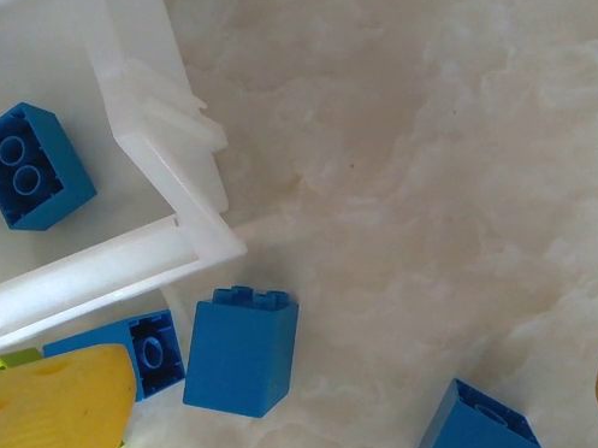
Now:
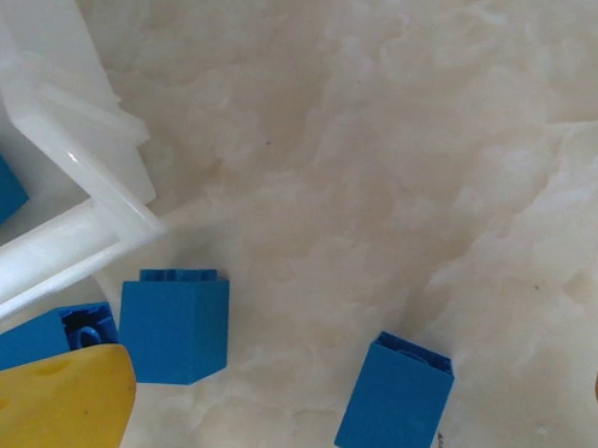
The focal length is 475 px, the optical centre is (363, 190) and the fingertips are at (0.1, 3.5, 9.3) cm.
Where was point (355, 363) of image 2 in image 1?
[425, 408]
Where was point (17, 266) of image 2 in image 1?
[90, 274]
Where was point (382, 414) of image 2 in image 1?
out of view
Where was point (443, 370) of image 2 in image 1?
[526, 437]
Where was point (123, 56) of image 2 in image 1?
[204, 52]
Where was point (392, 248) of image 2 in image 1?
[474, 293]
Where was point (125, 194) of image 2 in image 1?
[209, 211]
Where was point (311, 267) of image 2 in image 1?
[385, 302]
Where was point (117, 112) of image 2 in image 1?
[201, 119]
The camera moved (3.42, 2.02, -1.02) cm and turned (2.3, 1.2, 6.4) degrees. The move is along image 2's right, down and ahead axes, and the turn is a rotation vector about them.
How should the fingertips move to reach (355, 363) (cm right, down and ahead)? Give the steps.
Match in image 1: (425, 408)
Lens distortion: small
With the camera's turn undone = (425, 408) rotated by (-2.3, -1.2, -6.4) degrees = (441, 423)
Shift in x = 441 - 355 = 86 px
Pixels from centre = 441 - 363 = 78 px
Depth = (focal length * move right - pixels from centre * move ahead) / shift = (475 * 3.42 - 78 * (-1.02)) / 86 = (1624.5 - (-79.56)) / 86 = 1704.06 / 86 = 19.8 cm
Right of the camera = (x - centre x) * depth / focal length = (355 - 363) * 19.8 / 475 = -0.3 cm
Down from the camera = (y - centre y) * depth / focal length = (363 - 190) * 19.8 / 475 = 7.2 cm
From the fingertips = (right, down, depth) - fingertips = (-0.3, 7.2, 19.8) - (0.1, 3.5, 9.3) = (-0.4, 3.7, 10.5) cm
Would the fingertips close on that exact spot? no
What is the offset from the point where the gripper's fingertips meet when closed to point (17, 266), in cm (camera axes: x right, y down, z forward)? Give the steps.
Match in image 1: (90, 274)
Lens distortion: small
With the camera's turn undone = (90, 274) rotated by (-2.3, -1.2, -6.4) degrees = (86, 326)
Shift in x = 86 - 17 = 69 px
Pixels from centre = 86 - 363 = -277 px
Depth = (focal length * move right - pixels from centre * move ahead) / shift = (475 * 3.42 - (-277) * (-1.02)) / 69 = (1624.5 - 282.54) / 69 = 1341.96 / 69 = 19.4 cm
Right of the camera ~ -14.3 cm
Down from the camera ~ 3.2 cm
From the fingertips = (right, down, depth) - fingertips = (-14.3, 3.2, 19.4) - (0.1, 3.5, 9.3) = (-14.4, -0.3, 10.1) cm
Would the fingertips close on that exact spot? no
